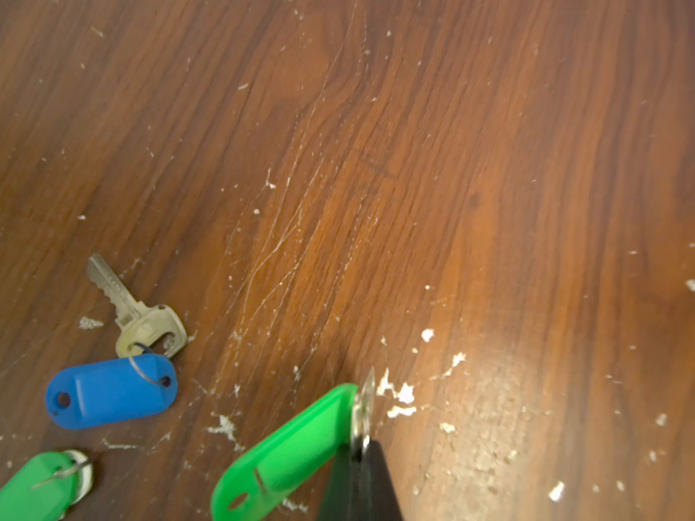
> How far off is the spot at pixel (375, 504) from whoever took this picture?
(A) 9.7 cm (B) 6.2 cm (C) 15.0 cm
B
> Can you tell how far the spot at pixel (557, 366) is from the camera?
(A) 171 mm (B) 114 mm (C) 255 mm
B
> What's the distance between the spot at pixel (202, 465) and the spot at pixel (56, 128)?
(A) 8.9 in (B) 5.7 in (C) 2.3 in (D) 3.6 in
B
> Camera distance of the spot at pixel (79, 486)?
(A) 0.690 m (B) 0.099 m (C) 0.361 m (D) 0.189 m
B
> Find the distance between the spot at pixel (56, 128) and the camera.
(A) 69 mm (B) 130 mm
B
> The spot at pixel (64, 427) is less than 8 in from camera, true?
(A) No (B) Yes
B
